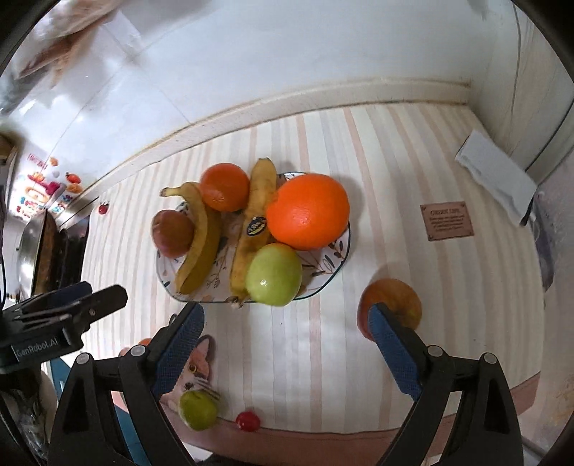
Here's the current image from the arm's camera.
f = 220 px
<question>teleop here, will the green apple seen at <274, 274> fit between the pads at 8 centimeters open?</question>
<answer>yep</answer>
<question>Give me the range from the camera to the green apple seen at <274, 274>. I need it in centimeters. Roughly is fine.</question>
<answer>~20 centimeters</answer>
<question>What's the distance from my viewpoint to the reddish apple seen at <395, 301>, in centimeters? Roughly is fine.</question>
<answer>~17 centimeters</answer>
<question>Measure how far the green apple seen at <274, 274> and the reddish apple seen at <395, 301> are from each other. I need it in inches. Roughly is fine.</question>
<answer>~4 inches</answer>
